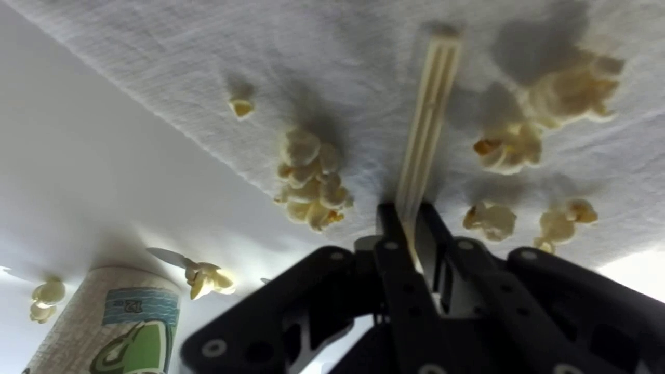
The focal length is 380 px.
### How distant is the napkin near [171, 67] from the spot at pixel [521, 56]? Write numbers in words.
Eleven centimetres

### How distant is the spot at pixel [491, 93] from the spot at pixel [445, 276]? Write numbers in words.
Six centimetres

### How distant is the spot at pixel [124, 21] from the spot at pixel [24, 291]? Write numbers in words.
Twenty-five centimetres

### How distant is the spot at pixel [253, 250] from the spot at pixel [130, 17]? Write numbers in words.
Thirteen centimetres

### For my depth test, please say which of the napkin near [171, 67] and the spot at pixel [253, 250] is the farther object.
The spot at pixel [253, 250]

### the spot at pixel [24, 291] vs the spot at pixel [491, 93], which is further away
The spot at pixel [24, 291]

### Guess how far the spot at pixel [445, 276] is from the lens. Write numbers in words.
Twelve centimetres

